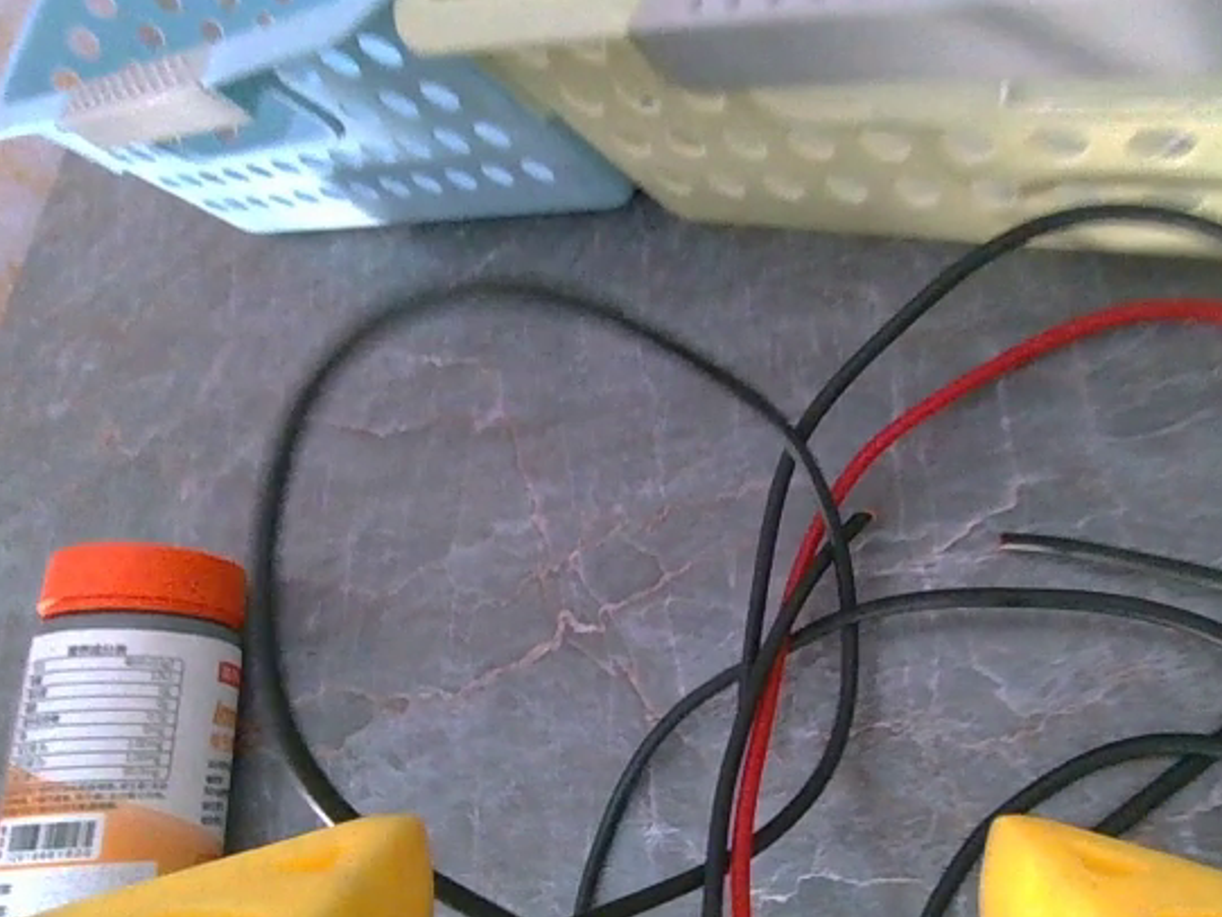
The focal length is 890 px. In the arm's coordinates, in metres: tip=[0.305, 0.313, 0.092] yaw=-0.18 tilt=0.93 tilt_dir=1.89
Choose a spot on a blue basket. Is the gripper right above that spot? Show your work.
Blue basket: at (281, 109)
Going straight down, the gripper lands at: (940, 844)
Error right in the image: about -0.119 m
Error up in the image: about 0.163 m
Image right, in the arm's axes = (cos(yaw), sin(yaw)) = (cos(-0.18), sin(-0.18)) = (0.984, -0.179)
Image up, in the arm's axes = (-sin(yaw), cos(yaw)) = (0.179, 0.984)
Move = error right * image right + error up * image up = -0.119 * (0.984, -0.179) + 0.163 * (0.179, 0.984) = (-0.088, 0.182) m
New position = tip + move = (0.305, 0.313) + (-0.088, 0.182) = (0.217, 0.495) m
Distance to move = sqrt((-0.088)^2 + 0.182^2) = 0.202 m
Lined up (within 0.02 m)? 0.202 >= 0.02, so no
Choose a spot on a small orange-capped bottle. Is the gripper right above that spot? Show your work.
Small orange-capped bottle: at (116, 798)
Going straight down, the gripper lands at: (940, 844)
Error right in the image: about -0.195 m
Error up in the image: about 0.009 m
Image right, in the arm's axes = (cos(yaw), sin(yaw)) = (cos(-0.18), sin(-0.18)) = (0.984, -0.179)
Image up, in the arm's axes = (-sin(yaw), cos(yaw)) = (0.179, 0.984)
Move = error right * image right + error up * image up = -0.195 * (0.984, -0.179) + 0.009 * (0.179, 0.984) = (-0.190, 0.044) m
New position = tip + move = (0.305, 0.313) + (-0.190, 0.044) = (0.115, 0.357) m
Distance to move = sqrt((-0.190)^2 + 0.044^2) = 0.195 m
Lined up (within 0.02 m)? 0.195 >= 0.02, so no
